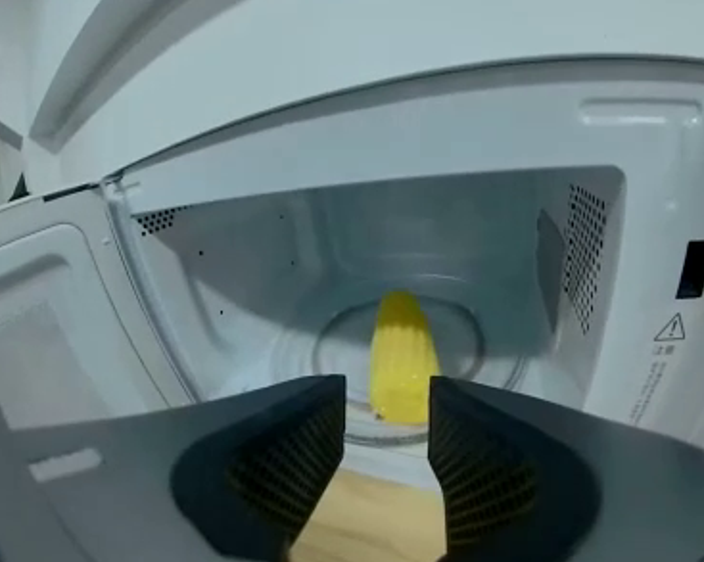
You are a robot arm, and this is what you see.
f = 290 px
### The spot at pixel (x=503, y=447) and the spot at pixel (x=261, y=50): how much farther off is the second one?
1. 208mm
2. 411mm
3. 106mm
2

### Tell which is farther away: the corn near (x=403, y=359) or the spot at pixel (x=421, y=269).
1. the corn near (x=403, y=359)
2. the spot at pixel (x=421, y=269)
2

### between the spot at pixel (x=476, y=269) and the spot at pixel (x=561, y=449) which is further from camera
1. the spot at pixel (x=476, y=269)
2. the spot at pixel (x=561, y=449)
1

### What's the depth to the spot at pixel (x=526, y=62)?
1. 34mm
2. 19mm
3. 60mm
3

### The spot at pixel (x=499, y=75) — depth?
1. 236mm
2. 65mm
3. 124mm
2

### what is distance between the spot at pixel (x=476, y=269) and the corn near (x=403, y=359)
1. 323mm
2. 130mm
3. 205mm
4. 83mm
3

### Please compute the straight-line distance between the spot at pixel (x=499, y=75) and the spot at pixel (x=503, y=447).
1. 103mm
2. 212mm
1

